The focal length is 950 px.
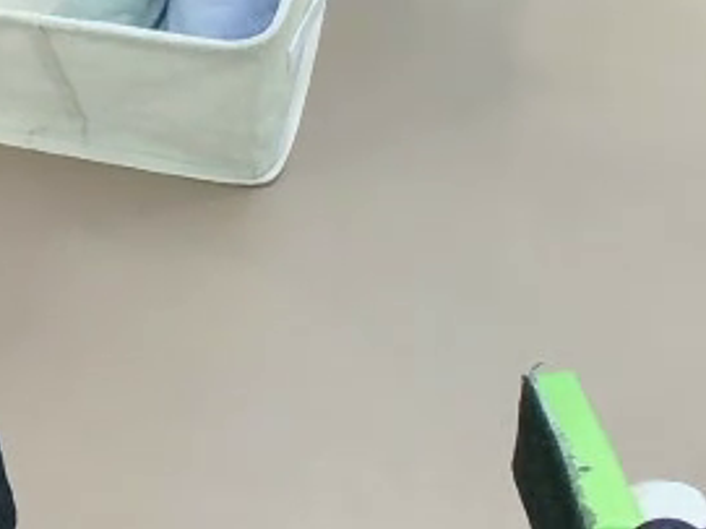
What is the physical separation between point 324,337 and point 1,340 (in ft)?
0.660

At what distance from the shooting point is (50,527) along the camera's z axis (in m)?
0.511

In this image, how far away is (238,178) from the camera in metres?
0.614

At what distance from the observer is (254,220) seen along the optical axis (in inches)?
24.12

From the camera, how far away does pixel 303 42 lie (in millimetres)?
607

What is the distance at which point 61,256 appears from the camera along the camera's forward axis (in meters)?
0.587

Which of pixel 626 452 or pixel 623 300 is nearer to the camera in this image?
pixel 626 452

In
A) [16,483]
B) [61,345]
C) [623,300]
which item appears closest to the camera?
[16,483]

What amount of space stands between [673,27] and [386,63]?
0.799 ft

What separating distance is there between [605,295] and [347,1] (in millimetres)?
294

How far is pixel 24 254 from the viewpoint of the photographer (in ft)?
1.922

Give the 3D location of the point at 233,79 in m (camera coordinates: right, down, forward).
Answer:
(-0.067, -0.104, 0.522)

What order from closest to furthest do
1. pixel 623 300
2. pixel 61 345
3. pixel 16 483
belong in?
1. pixel 16 483
2. pixel 61 345
3. pixel 623 300

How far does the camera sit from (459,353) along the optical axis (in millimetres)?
584

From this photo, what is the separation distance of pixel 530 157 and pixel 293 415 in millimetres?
246

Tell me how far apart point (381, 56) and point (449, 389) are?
25.4cm

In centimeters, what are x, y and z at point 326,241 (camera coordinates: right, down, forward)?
(-1.6, -1.5, 61.0)

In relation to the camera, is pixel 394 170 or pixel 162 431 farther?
pixel 394 170

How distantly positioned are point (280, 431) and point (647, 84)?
378 millimetres

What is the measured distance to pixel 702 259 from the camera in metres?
0.627

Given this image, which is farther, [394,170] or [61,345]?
[394,170]

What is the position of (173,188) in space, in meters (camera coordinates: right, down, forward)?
(-0.119, -0.050, 0.616)

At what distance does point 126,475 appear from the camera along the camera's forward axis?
1.742 ft
